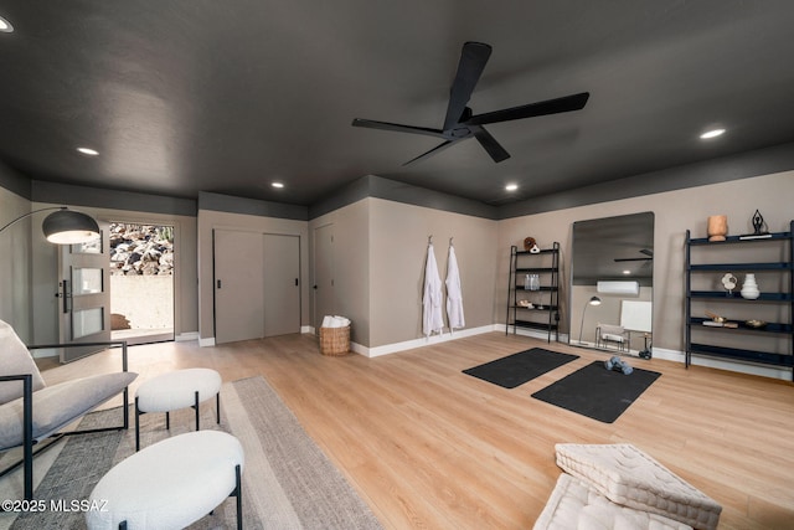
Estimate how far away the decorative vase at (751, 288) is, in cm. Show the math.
Edges: (750, 273), (750, 299)
Actual span ≈ 29.2 cm
Span in pixels = 299 − 273 = 26 px
Focal length ≈ 290 px
Distance from the camera = focal length × actual span / span in pixels = 290 × 29.2 / 26 = 325.7 cm
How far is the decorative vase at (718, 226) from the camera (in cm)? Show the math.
Edges: (717, 214), (717, 241)
Actual span ≈ 30.7 cm
Span in pixels = 241 − 214 = 27 px
Distance from the camera = focal length × actual span / span in pixels = 290 × 30.7 / 27 = 329.7 cm
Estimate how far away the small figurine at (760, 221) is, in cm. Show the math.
Edges: (755, 209), (763, 235)
Actual span ≈ 29.6 cm
Span in pixels = √((763 − 755)² + (235 − 209)²) = 27 px
Distance from the camera = focal length × actual span / span in pixels = 290 × 29.6 / 27 = 317.9 cm
